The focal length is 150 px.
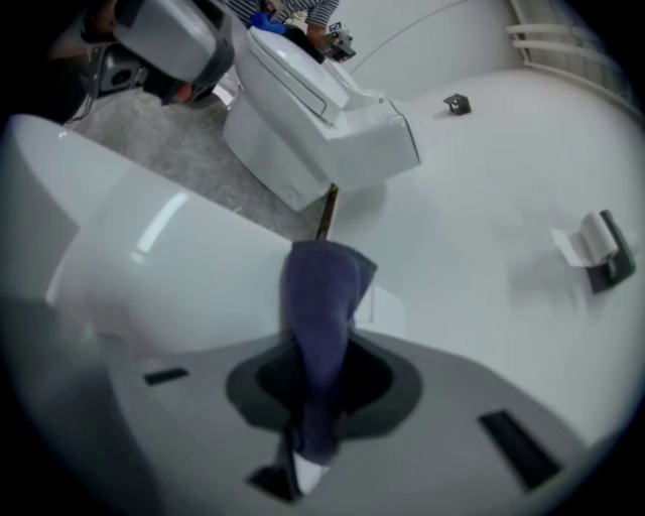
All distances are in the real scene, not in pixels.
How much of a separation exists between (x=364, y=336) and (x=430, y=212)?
22.42 inches

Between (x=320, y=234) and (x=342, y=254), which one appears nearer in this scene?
(x=342, y=254)

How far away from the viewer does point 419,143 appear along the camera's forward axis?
36.7 centimetres

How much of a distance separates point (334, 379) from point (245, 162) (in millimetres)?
779

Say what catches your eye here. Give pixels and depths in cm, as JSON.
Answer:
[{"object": "dark blue cloth", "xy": [319, 302], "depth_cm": 8.7}]

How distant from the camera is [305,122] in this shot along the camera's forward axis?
0.369 metres

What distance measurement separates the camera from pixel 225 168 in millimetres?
516

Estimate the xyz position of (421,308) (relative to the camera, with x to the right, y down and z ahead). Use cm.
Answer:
(26.4, 14.8, 36.1)

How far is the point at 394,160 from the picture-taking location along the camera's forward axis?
41.6cm

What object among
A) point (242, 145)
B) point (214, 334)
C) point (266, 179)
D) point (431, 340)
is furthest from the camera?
point (266, 179)

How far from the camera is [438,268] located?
38.0 centimetres

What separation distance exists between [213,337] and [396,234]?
588mm

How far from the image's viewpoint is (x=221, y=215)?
0.252 feet

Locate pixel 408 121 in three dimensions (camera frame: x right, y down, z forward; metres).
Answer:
(0.242, -0.384, 0.323)

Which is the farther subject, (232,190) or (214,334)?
(232,190)

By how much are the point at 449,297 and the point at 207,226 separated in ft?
1.580

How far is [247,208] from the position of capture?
1.897 feet

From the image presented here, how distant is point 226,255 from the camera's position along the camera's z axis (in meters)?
0.076
